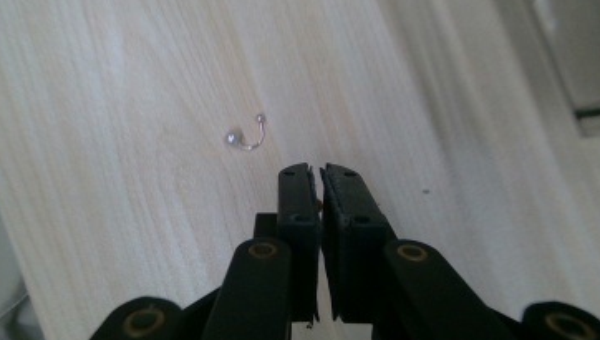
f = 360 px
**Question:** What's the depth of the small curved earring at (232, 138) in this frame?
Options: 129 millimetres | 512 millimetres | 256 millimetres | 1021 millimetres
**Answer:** 129 millimetres

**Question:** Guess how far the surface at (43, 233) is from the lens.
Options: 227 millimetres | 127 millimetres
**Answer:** 127 millimetres

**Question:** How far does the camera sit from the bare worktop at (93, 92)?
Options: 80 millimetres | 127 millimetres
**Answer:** 127 millimetres

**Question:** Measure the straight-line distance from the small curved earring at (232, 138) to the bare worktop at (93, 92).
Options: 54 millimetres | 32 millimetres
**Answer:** 54 millimetres

